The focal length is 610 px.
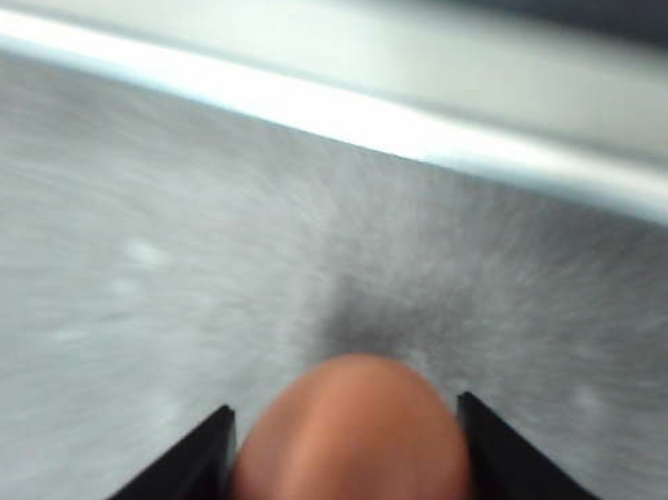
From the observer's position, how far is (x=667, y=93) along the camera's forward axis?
0.157 meters

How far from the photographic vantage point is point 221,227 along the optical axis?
6.57 inches

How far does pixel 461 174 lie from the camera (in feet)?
0.534

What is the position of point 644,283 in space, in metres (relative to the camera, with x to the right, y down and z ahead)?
(0.078, 0.008, 0.154)

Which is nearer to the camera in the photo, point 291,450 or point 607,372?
point 291,450

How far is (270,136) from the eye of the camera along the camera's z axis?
170mm

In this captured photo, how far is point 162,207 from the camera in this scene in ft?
0.556

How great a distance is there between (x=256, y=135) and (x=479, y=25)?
2.62 inches

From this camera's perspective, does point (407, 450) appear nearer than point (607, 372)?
Yes

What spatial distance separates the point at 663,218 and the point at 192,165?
0.408 feet

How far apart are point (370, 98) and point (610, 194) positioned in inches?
2.24

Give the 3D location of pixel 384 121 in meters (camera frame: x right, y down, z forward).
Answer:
(0.011, -0.028, 0.134)

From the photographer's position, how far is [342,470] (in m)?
0.081

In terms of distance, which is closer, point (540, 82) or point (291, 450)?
point (291, 450)

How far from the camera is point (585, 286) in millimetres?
155

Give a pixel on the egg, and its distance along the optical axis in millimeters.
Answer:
(351, 485), 80 millimeters

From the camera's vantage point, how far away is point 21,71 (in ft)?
0.592

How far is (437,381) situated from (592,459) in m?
0.041
